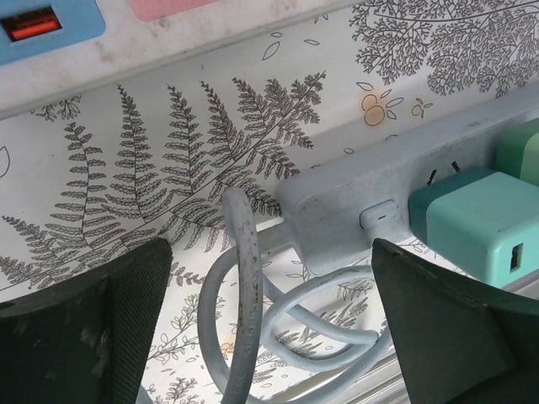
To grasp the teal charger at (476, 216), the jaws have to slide right.
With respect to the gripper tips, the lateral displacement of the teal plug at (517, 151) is 103 mm right.
